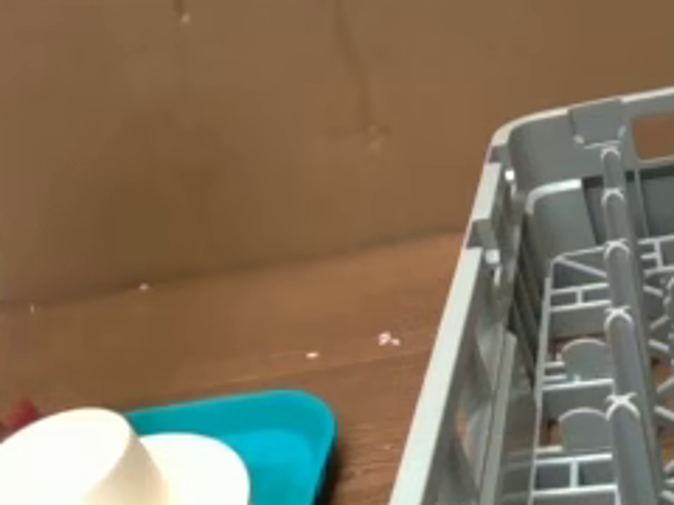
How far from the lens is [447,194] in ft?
2.072

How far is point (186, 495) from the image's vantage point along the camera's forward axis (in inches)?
13.97

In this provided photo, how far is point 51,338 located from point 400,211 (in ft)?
0.875

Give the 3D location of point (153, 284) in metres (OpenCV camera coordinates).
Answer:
(-0.137, 0.025, 0.726)

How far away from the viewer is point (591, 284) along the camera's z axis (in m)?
0.480

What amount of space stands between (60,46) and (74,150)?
7.6cm

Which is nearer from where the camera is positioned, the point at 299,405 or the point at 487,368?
the point at 487,368

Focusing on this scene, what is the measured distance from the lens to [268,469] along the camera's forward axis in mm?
448

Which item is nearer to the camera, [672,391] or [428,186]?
[672,391]

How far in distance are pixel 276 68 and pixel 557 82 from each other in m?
0.186

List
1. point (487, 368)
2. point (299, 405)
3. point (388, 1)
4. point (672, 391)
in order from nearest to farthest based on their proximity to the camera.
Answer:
point (487, 368)
point (672, 391)
point (299, 405)
point (388, 1)

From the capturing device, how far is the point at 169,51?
0.632 metres

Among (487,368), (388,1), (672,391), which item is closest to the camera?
(487,368)

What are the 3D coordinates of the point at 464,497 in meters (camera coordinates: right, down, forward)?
(0.039, 0.075, 0.273)

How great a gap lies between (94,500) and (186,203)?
0.382 metres

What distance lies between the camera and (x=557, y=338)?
1.515 ft

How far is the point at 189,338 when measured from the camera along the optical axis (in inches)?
24.34

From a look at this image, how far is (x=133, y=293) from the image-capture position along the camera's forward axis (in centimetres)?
72.3

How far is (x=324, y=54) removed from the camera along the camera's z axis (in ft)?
1.989

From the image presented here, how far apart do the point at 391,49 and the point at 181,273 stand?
0.804 ft

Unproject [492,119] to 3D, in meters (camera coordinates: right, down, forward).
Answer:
(0.104, -0.088, 0.597)

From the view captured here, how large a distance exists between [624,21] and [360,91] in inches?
6.98

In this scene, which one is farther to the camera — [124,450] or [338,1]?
[338,1]
